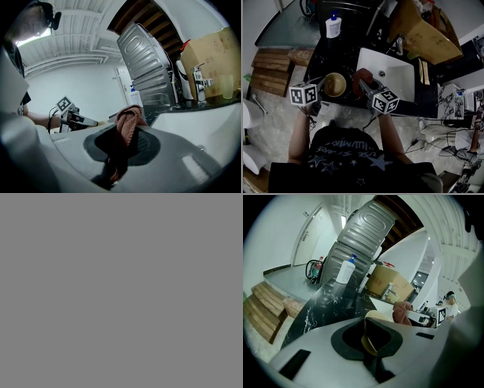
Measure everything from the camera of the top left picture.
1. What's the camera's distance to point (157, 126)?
188 millimeters
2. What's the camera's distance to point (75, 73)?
1600 millimeters
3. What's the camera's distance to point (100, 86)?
2063 millimeters
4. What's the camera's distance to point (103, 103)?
2002 millimeters
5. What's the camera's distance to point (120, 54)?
2091 millimeters
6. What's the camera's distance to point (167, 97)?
511 millimeters
